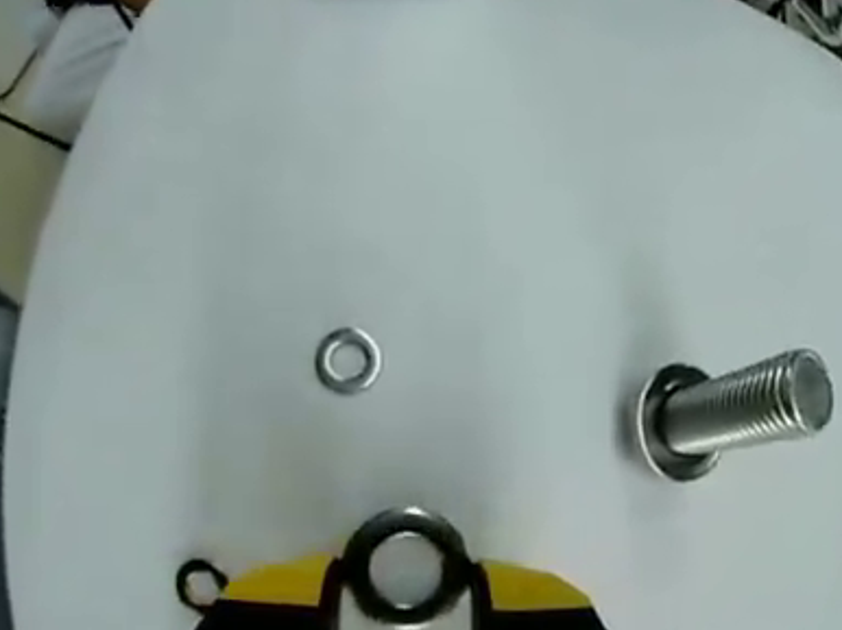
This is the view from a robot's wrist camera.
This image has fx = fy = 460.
Input: how wide would u say the small washer near (345, 360) is
Output: 0.8 inches
Input: Distance of the large washer near (409, 570) relative to the upright steel bolt near (731, 413)?
Output: 3.7 inches
Input: Work out which of the upright steel bolt and the large washer near (409, 570) is closer to the camera.
Output: the upright steel bolt
